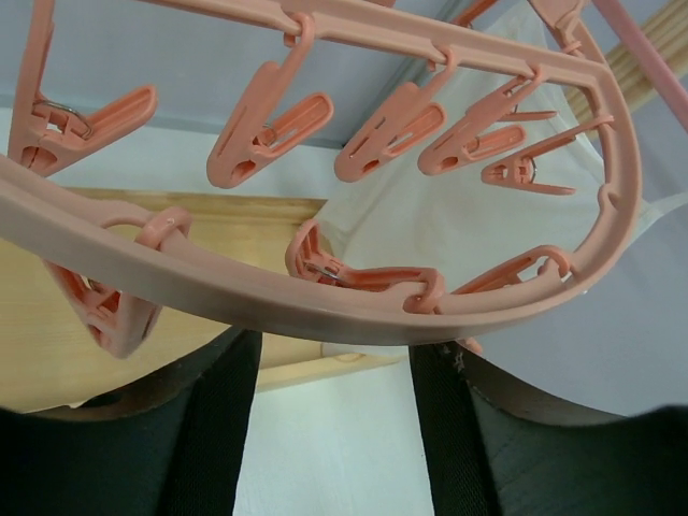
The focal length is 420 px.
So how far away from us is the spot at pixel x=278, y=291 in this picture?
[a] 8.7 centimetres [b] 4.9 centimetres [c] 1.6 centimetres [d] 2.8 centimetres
a
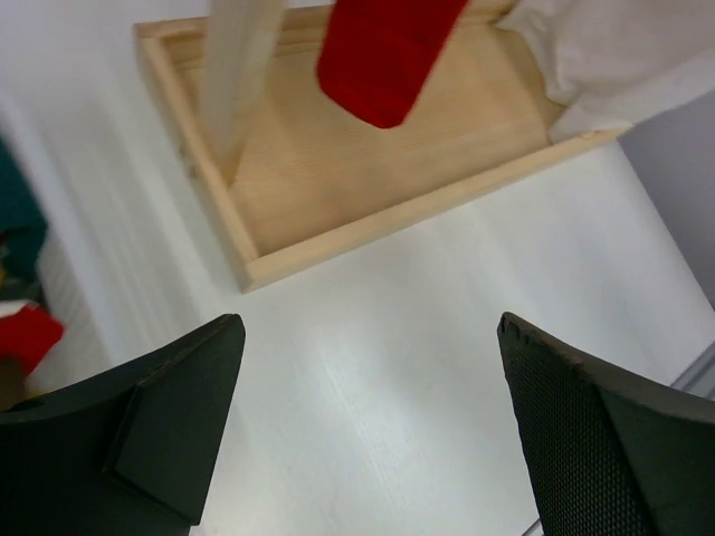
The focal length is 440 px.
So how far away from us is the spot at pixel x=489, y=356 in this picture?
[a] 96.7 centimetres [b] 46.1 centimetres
b
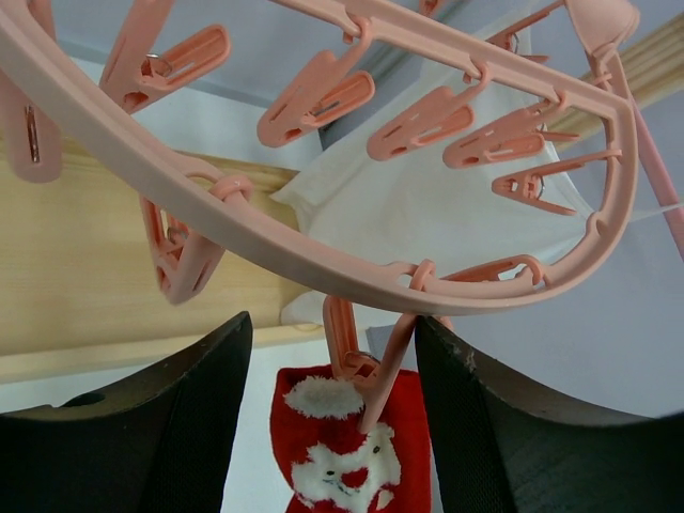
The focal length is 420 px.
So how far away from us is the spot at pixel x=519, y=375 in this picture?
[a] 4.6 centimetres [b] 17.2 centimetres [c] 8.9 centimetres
c
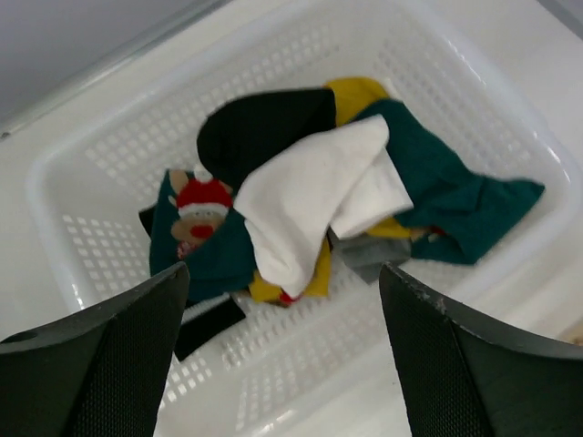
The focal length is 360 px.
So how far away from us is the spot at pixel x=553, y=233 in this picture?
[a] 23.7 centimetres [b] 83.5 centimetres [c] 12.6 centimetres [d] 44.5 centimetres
a
